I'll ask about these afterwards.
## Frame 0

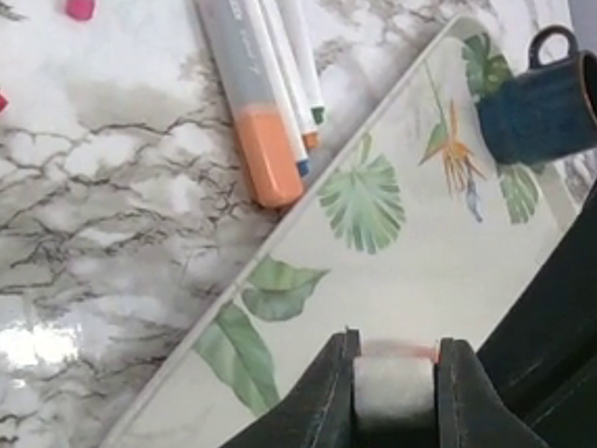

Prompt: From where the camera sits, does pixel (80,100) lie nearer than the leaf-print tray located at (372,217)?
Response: yep

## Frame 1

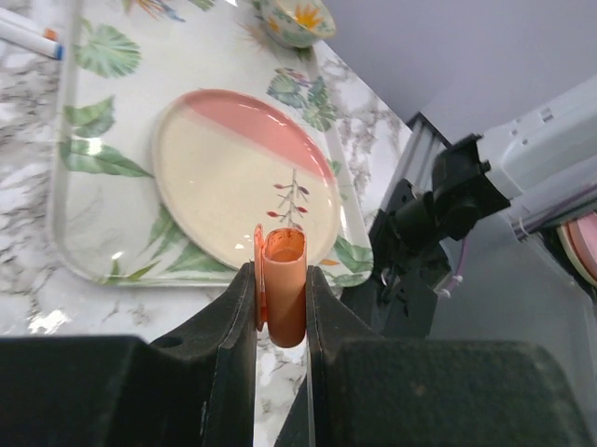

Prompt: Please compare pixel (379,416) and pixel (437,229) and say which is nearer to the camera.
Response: Pixel (379,416), it seems.

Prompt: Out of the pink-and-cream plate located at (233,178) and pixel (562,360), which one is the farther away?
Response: Pixel (562,360) is more distant.

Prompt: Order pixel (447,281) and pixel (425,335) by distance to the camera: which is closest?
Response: Pixel (425,335) is in front.

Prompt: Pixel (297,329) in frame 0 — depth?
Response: The depth is 374 millimetres.

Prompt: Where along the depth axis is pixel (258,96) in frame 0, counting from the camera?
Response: Roughly 376 millimetres from the viewpoint.

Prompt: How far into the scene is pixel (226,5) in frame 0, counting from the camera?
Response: About 376 millimetres.

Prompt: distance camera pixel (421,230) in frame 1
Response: About 439 millimetres.

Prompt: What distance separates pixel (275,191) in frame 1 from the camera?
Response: Its depth is about 377 millimetres.

